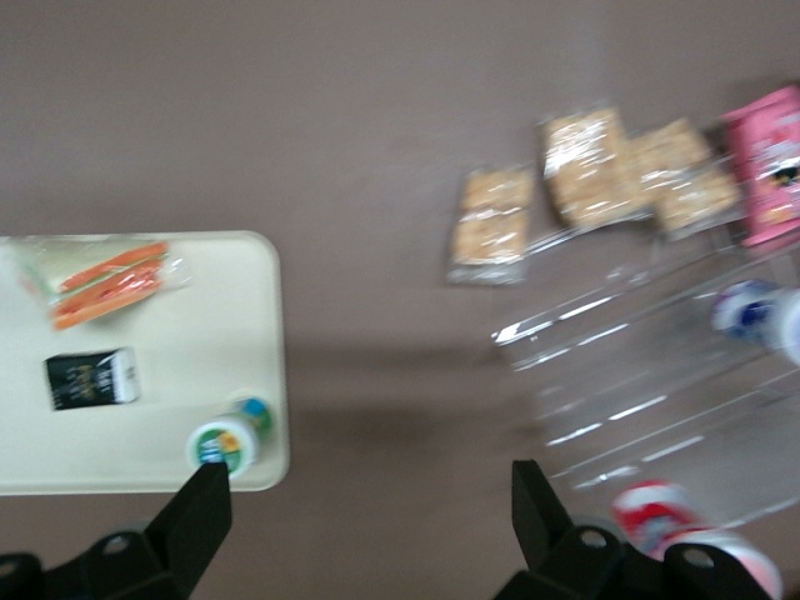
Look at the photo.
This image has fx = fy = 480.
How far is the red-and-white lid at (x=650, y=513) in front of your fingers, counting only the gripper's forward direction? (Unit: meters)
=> 0.150 m ahead.
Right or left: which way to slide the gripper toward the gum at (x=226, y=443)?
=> Left for the gum at (x=226, y=443).
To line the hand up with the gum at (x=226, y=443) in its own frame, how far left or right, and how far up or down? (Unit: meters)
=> It's 0.150 m to the left and 0.107 m down.
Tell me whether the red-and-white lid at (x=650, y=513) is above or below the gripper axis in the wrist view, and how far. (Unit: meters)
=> Shift 0.108 m down to line up.
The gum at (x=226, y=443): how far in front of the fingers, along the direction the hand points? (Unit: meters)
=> 0.257 m from the fingertips.
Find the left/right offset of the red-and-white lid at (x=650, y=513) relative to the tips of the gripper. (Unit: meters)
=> It's 0.172 m to the right.
